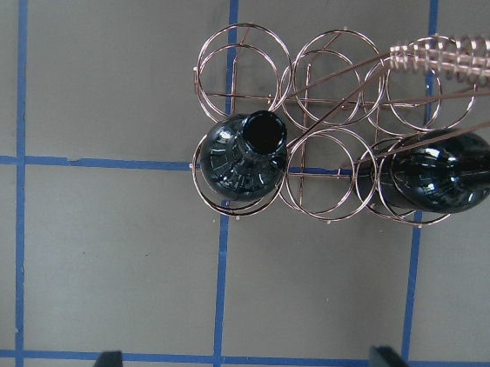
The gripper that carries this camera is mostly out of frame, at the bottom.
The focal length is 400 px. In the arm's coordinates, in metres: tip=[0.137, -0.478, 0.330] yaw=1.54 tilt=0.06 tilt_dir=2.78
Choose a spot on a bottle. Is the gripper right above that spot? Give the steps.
Bottle: pixel (243, 152)
Going straight down, the gripper lands at: (219, 246)
Gap right in the picture ~ 0.008 m
Gap up in the picture ~ 0.090 m
Picture right, in the arm's axes = (cos(yaw), sin(yaw)) = (cos(1.54), sin(1.54)) = (0.031, 1.000)
Picture up, in the arm's axes = (-sin(yaw), cos(yaw)) = (-1.000, 0.031)
Move = gap right * picture right + gap up * picture up = 0.008 * (0.031, 1.000) + 0.090 * (-1.000, 0.031) = (-0.090, 0.011) m
Goal = tip + move = (0.137, -0.478) + (-0.090, 0.011) = (0.047, -0.467) m
Length of the move = sqrt((-0.090)**2 + 0.011**2) = 0.091 m
Lined up (within 0.02 m)? 0.091 >= 0.02, so no
